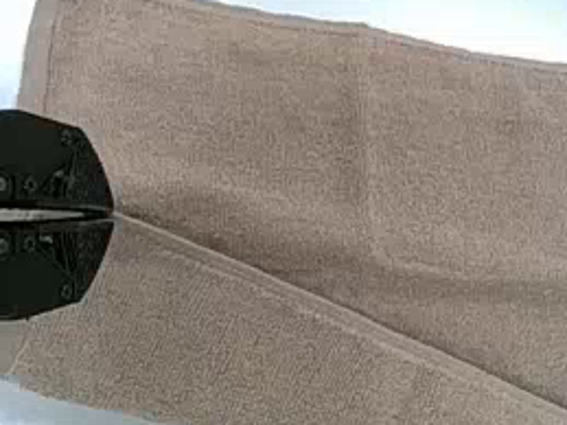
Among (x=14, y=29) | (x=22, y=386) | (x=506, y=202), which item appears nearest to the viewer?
(x=22, y=386)

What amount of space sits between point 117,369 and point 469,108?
0.276 meters

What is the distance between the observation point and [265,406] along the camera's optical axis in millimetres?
249

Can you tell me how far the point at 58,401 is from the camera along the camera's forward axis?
0.738ft

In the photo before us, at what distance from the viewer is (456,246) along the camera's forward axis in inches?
11.53

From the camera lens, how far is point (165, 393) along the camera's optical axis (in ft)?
0.783

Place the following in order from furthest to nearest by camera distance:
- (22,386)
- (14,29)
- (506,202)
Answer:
(506,202) → (14,29) → (22,386)

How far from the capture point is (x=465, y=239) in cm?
29.7

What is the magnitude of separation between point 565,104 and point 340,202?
199mm

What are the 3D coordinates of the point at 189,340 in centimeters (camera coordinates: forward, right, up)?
(24.8, -5.0, -6.7)

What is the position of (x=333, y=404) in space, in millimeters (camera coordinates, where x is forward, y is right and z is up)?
(257, 27, -104)

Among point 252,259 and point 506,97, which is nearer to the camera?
point 252,259

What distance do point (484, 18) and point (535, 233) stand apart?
0.161 metres

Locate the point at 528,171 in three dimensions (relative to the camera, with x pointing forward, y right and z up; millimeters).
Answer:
(326, 167, 28)

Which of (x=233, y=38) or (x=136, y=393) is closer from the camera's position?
(x=136, y=393)

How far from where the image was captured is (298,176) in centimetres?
28.4

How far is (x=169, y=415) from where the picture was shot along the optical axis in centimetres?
23.7

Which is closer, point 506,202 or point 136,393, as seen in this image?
point 136,393

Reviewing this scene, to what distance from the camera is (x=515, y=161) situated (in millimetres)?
326

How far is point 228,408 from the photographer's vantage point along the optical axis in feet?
0.802

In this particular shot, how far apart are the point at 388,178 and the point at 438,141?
50 millimetres

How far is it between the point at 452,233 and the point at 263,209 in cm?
12.0

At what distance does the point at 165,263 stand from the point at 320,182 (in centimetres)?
10.2
